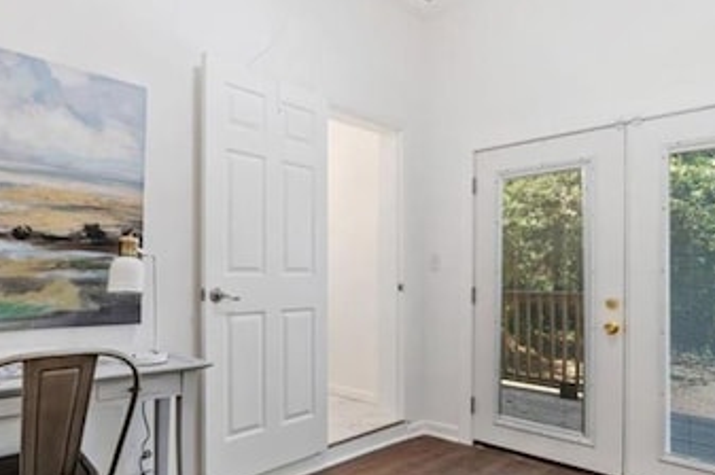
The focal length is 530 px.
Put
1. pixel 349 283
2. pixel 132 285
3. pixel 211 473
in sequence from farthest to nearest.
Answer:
pixel 349 283 → pixel 211 473 → pixel 132 285

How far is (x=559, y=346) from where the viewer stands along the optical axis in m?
3.35

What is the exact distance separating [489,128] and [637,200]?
1.07 m

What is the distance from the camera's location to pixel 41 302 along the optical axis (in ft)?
6.81

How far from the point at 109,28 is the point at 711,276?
317cm

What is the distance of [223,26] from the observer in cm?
283

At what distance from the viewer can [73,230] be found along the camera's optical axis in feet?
7.13

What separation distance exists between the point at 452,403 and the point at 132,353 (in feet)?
7.66

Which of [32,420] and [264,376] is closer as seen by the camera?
[32,420]

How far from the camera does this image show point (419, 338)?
3.93 metres

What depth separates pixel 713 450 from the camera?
279cm

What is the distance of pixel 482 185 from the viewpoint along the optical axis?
12.3 feet

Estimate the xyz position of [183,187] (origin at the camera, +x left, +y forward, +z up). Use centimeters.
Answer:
(87, 259, 24)

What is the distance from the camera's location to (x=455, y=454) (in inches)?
136

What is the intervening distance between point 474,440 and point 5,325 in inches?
115

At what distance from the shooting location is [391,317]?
3.85 metres

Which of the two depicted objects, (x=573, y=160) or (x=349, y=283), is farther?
(x=349, y=283)

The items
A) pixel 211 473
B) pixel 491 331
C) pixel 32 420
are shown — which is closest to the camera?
pixel 32 420

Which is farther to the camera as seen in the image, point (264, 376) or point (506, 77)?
point (506, 77)

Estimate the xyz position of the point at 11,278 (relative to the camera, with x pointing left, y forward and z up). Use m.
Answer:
(1.36, 2.00, -0.17)

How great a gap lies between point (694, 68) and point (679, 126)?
0.98ft

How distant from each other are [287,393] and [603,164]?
2244mm

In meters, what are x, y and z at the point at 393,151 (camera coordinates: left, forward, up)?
(-0.24, 3.91, 0.61)
